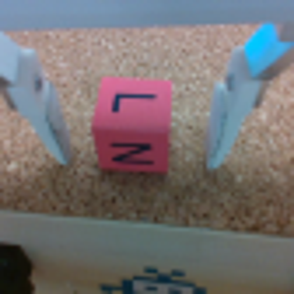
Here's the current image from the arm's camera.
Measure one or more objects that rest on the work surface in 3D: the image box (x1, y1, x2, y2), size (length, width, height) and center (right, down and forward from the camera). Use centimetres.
- pink letter cube: [91, 77, 172, 172], [3.6, 3.3, 3.7], [-0.6, -1.0, 18.8] cm

